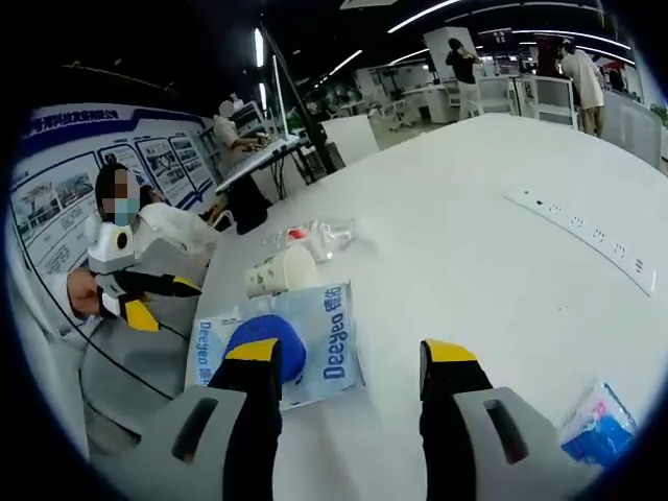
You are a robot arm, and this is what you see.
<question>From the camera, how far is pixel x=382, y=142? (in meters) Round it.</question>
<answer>approximately 3.49 meters</answer>
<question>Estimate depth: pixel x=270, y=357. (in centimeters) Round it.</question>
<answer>approximately 8 centimeters</answer>
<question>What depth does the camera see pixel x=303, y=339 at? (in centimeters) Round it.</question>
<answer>approximately 18 centimeters</answer>
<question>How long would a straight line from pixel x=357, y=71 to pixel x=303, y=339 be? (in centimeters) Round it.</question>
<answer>approximately 555 centimeters</answer>
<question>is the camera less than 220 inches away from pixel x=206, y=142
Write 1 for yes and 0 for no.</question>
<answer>1</answer>
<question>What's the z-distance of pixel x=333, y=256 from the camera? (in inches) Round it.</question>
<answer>approximately 13 inches</answer>
